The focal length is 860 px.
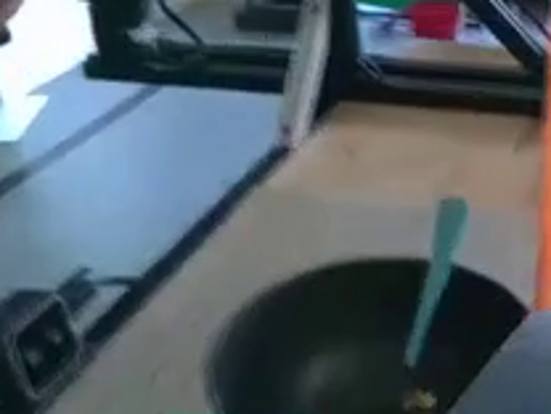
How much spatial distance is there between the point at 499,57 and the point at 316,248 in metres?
0.385

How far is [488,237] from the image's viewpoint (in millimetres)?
602

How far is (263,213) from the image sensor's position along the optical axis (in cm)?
67.4

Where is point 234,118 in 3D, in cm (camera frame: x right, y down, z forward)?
(-3.7, -9.3, 93.8)

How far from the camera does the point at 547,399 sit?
0.075 metres

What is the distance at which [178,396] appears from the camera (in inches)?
19.71

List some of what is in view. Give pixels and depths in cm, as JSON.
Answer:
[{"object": "black bowl", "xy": [337, 378], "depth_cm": 44.9}]

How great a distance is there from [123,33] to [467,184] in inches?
17.47

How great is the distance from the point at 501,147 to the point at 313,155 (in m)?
0.164

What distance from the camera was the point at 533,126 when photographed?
757 millimetres

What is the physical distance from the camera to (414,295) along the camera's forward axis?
449mm

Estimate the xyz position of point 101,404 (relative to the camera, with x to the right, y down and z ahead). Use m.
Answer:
(-0.090, 0.108, 0.505)

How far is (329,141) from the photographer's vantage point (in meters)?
0.778

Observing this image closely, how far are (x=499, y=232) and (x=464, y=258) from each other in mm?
41

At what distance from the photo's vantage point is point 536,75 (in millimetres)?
768
